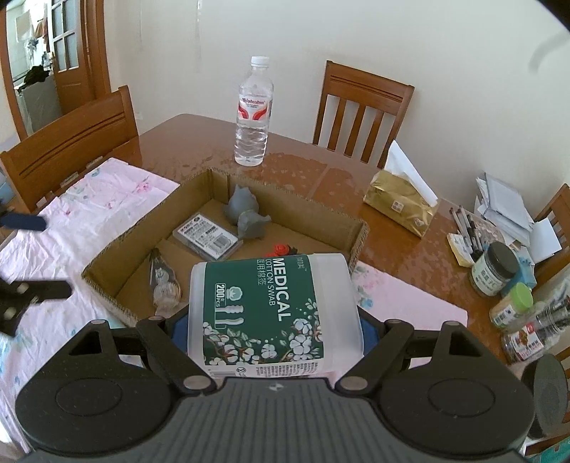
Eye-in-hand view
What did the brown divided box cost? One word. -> Unknown
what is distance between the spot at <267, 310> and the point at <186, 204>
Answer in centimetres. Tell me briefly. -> approx 30.5 centimetres
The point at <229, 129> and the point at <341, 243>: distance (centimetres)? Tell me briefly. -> About 44.5 centimetres apart.
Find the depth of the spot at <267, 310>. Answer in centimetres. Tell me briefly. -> Roughly 11.0 centimetres.
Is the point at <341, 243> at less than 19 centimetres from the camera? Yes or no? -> No
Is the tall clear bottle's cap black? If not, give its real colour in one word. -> White
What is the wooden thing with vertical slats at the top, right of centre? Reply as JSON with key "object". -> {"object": "chair"}
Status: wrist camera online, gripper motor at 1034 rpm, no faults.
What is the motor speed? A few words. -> 1034 rpm
